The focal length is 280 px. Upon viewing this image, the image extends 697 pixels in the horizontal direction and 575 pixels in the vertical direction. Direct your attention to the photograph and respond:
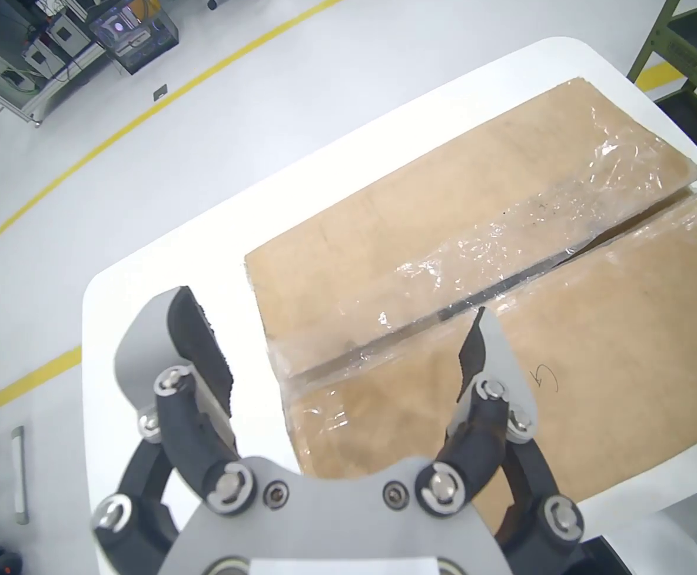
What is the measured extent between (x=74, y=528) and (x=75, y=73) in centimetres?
324.1

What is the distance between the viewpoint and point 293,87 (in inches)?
57.91

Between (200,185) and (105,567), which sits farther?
(200,185)

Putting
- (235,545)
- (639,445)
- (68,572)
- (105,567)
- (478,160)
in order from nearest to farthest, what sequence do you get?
(235,545) < (639,445) < (478,160) < (105,567) < (68,572)

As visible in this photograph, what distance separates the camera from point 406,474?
61 mm

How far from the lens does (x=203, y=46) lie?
184.2cm

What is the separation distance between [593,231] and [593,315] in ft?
0.180

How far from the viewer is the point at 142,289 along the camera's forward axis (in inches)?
19.18

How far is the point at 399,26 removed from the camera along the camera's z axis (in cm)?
141.4

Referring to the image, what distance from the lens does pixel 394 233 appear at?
0.697 feet

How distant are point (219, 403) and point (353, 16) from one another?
211.8cm

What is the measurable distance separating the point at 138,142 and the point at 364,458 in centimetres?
228.6

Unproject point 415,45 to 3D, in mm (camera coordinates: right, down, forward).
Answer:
(326, -1170, 1342)

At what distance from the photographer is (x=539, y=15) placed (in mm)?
1217

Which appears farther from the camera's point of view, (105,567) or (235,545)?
(105,567)

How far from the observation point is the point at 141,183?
1.568 m

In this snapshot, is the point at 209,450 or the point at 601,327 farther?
the point at 601,327

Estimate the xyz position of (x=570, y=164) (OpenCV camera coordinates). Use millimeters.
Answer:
(153, -85, 192)

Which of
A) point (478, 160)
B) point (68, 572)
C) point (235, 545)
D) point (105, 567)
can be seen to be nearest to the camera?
point (235, 545)

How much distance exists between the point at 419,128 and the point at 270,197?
0.258 m

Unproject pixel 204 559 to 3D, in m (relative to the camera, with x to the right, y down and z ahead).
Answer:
(-0.028, 0.052, 0.048)

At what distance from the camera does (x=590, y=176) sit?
18.5 cm

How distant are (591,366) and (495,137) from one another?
6.75 inches
